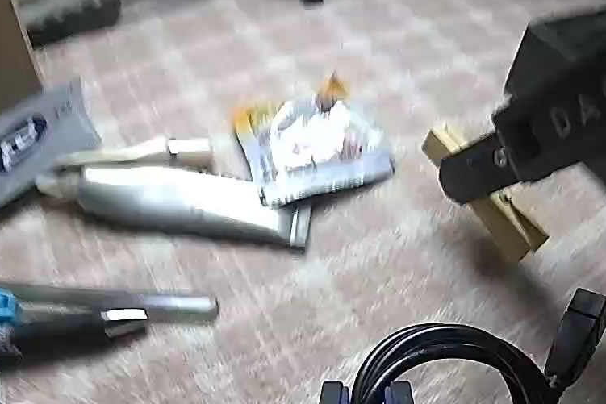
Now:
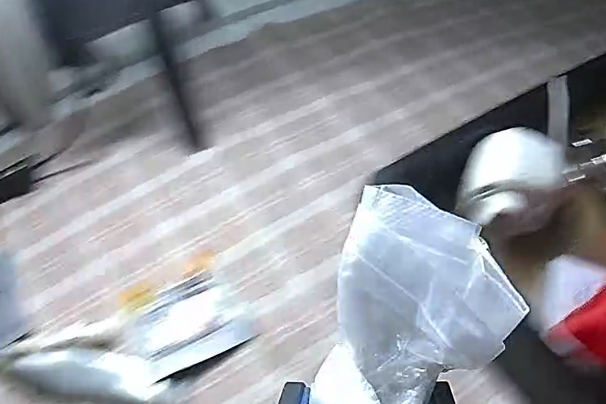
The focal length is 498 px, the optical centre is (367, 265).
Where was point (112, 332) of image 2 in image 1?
[208, 149]
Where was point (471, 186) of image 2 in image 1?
out of view
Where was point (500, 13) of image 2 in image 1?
out of view
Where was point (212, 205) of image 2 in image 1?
[334, 49]
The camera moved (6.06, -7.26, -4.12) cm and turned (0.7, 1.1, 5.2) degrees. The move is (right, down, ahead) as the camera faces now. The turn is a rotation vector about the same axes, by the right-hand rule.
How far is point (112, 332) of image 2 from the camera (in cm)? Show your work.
In image 1: (208, 149)
Lens distortion: too large to triangulate
Depth by eye ~ 23.4 cm
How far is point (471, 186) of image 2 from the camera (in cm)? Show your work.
In image 1: out of view, so can't triangulate
Depth by eye ~ 26.6 cm
